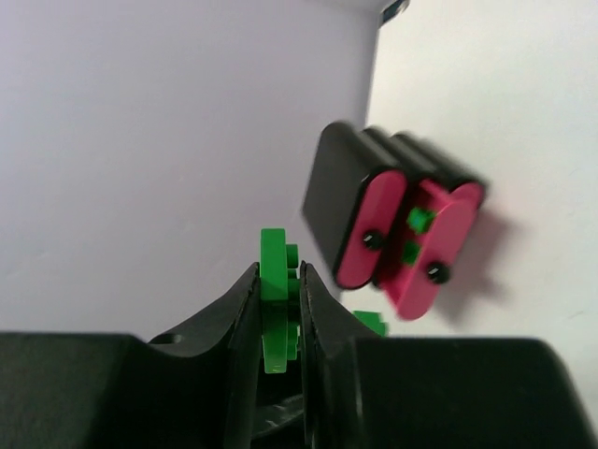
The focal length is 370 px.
Now find how far point <448, 166> is from point <505, 380>.
[A] 0.30 meters
[B] 1.59 meters
[C] 0.53 meters
[D] 0.91 meters
C

Camera-to-point <58, 158> range?
[A] 0.71 meters
[B] 0.41 meters
[C] 1.25 meters
[D] 2.19 meters
A

Find the depth of point <505, 380>.
[A] 0.02 meters
[B] 0.03 meters
B

